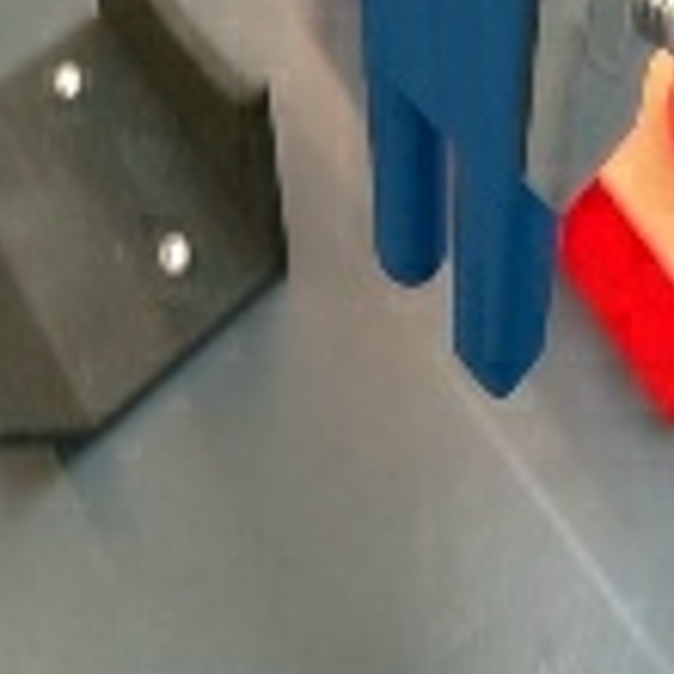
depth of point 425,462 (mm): 311
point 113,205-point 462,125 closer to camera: point 462,125
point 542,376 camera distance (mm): 320
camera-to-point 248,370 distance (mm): 327
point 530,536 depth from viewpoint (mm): 300
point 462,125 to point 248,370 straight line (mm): 193
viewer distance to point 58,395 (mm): 312
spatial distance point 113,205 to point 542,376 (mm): 157
